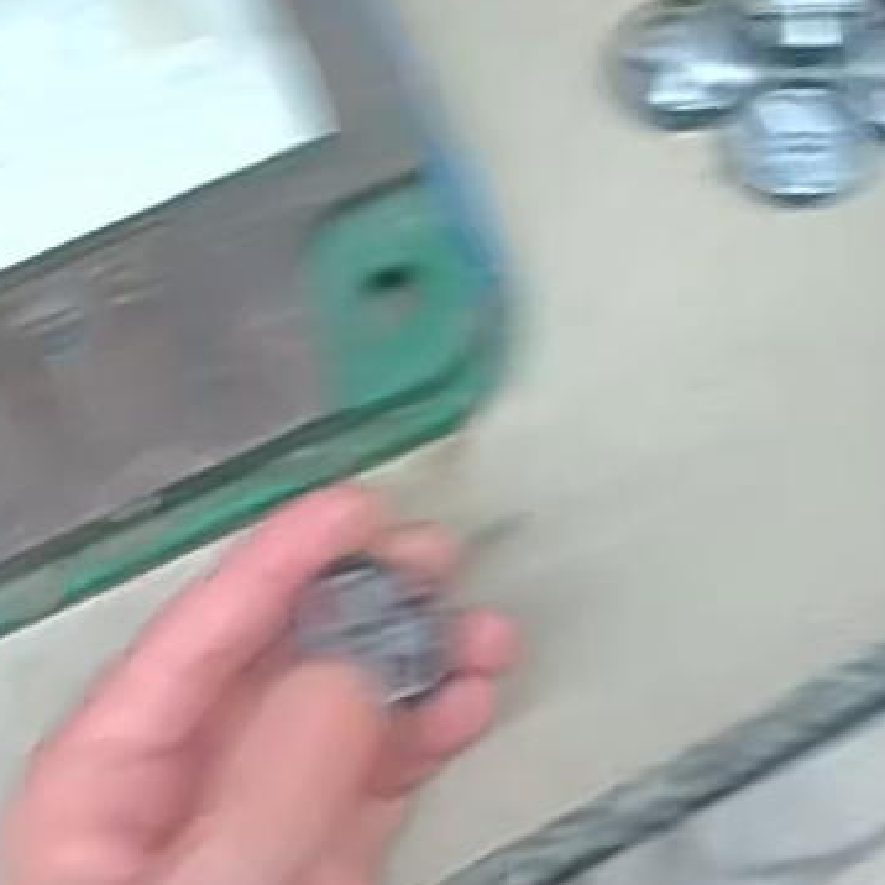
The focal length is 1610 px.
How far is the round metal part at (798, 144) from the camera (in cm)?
34.4
